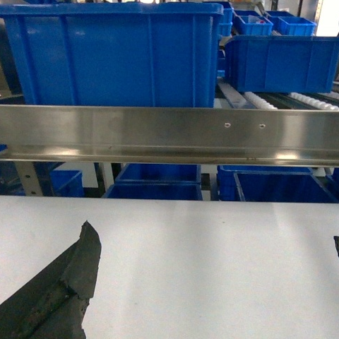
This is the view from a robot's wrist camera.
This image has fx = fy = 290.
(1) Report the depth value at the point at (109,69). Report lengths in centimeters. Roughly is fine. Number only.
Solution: 46
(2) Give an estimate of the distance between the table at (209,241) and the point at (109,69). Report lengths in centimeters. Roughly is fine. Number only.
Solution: 32
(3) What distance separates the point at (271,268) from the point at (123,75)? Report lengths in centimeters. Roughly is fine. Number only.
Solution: 37
